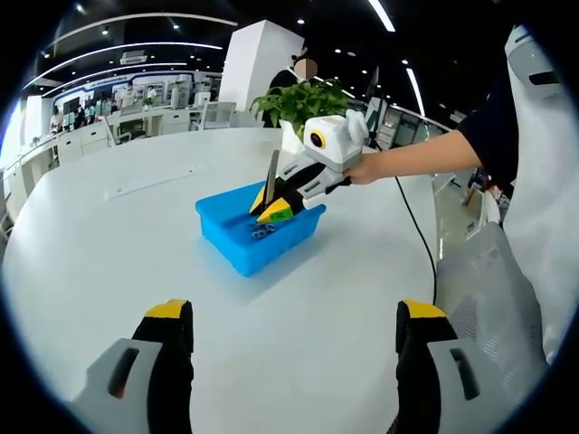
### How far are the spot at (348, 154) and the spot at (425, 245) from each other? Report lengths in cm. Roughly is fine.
31 cm.

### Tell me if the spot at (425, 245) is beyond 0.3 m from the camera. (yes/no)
Yes.

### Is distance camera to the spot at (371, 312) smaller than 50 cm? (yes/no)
Yes.

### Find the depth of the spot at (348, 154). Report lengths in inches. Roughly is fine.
9 in.

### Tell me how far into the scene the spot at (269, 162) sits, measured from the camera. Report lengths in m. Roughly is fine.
0.60 m.

